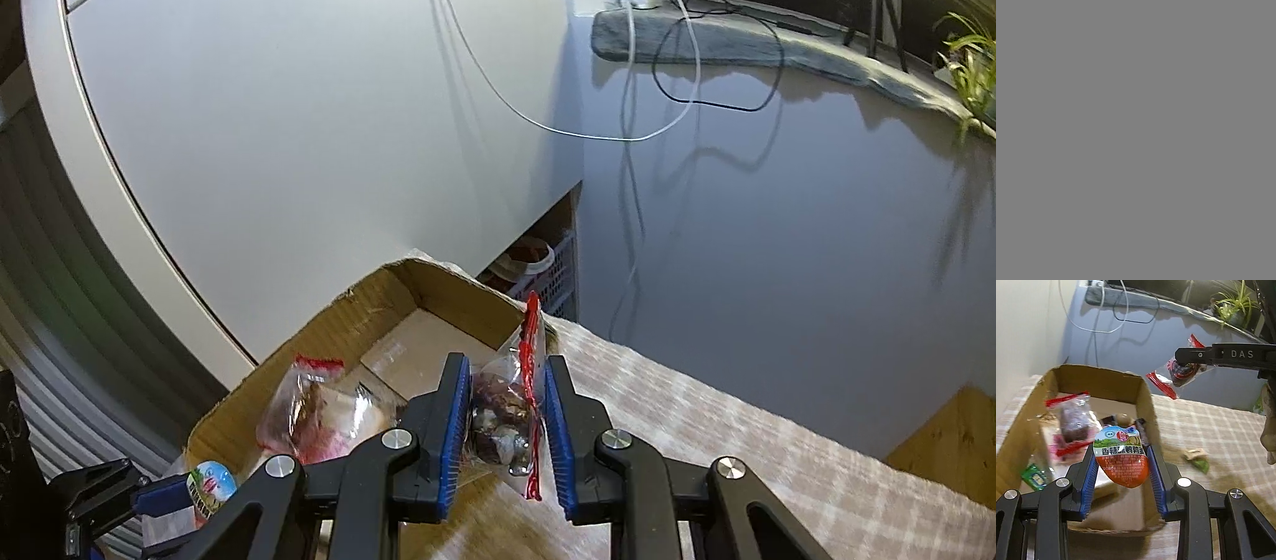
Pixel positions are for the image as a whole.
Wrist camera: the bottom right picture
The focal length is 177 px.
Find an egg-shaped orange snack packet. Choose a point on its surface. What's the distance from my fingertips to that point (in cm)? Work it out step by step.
Where the fingertips would meet: at (1123, 450), depth ≈ 13.1 cm
Egg-shaped orange snack packet: at (1121, 457), depth ≈ 10.8 cm
Ahead = object depth − fingertip depth = 10.8 − 13.1 = -2.3 cm
Right of the fingertips ≈ -0.1 cm
Down from the fingertips ≈ -0.1 cm
Straight-line distance = √(ahead² + right² + down²) = √((-2.3)² + (-0.1)² + (-0.1)²) = 2.3 cm
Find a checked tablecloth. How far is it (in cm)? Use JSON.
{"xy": [1213, 425], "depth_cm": 35.3}
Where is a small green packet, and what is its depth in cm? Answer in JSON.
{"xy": [1033, 476], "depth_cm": 18.3}
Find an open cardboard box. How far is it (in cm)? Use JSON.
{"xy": [1147, 397], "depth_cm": 28.4}
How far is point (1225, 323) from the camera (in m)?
0.658
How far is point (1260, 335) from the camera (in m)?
1.340
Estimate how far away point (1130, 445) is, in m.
0.115
